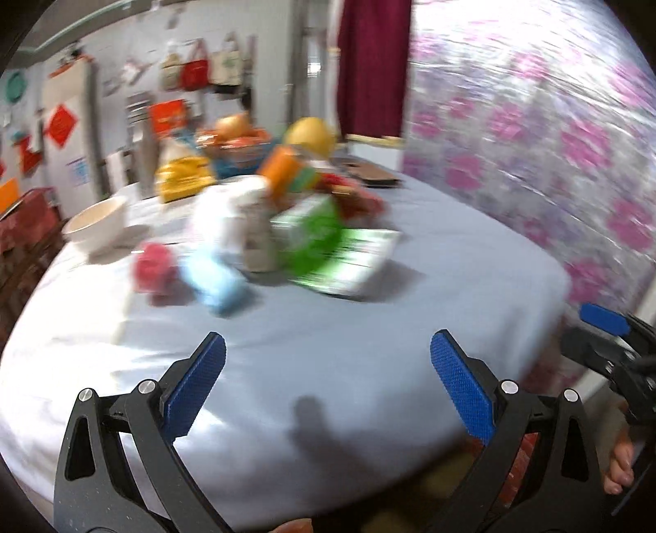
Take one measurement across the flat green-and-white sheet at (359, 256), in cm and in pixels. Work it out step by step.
True size ≈ 8.1 cm
Opposite edges: (323, 293), (387, 229)
Size in the image = √((387 - 323)² + (293 - 229)²) = 91 px
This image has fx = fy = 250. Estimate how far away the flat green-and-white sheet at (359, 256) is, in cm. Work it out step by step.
Depth = focal length · true size / size in the image = 250 · 8.1 / 91 = 22.3 cm
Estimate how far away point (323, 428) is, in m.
0.120
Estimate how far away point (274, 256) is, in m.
0.238
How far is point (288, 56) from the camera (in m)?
1.807
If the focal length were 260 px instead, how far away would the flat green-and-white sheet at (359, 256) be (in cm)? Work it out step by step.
Depth = focal length · true size / size in the image = 260 · 8.1 / 91 = 23.1 cm
